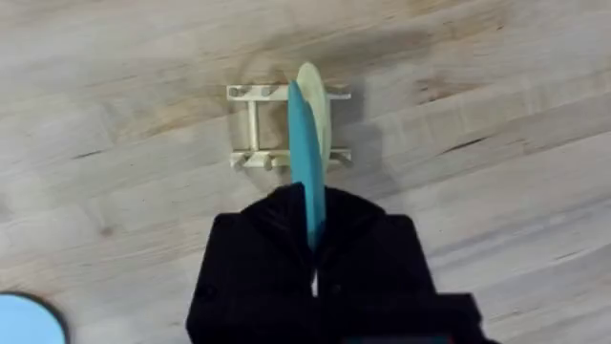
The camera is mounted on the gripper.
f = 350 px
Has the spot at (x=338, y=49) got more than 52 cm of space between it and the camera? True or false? False.
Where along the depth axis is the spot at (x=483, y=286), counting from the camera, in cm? 42.8 cm.
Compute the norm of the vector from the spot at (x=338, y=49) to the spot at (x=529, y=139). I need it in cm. 24.3 cm.
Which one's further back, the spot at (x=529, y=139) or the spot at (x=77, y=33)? The spot at (x=529, y=139).
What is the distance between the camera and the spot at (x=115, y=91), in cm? 35.3 cm.
